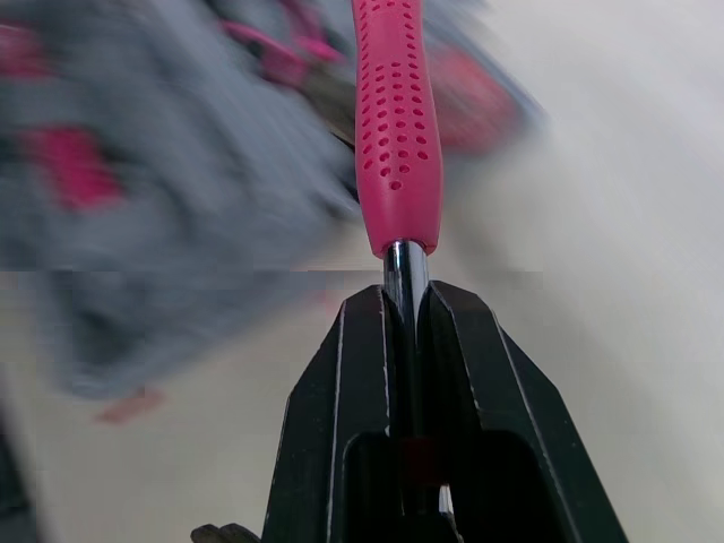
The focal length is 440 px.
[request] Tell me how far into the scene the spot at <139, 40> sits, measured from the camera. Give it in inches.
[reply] The spot at <139, 40> sits about 8.7in away.
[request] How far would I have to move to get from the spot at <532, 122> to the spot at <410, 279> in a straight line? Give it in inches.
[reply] 6.6in
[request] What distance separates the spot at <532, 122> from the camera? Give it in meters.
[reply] Around 0.219m.
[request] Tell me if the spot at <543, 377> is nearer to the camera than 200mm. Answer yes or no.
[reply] Yes.
